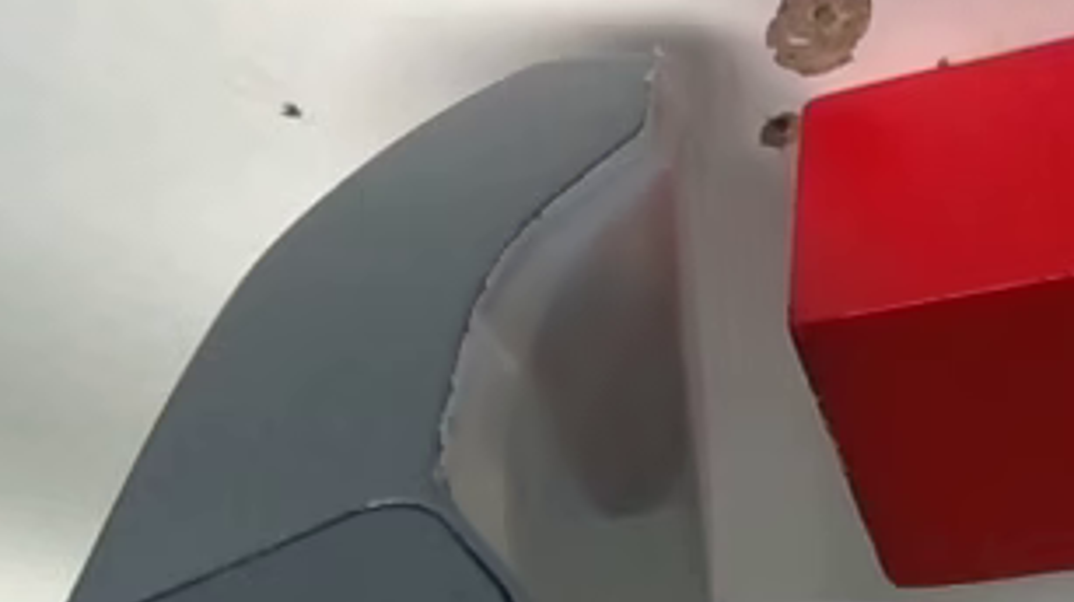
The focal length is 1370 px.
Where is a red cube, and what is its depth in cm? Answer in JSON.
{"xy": [1016, 313], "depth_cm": 12.2}
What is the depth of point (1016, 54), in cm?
15.0
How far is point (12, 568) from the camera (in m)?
0.228
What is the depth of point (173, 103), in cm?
16.9
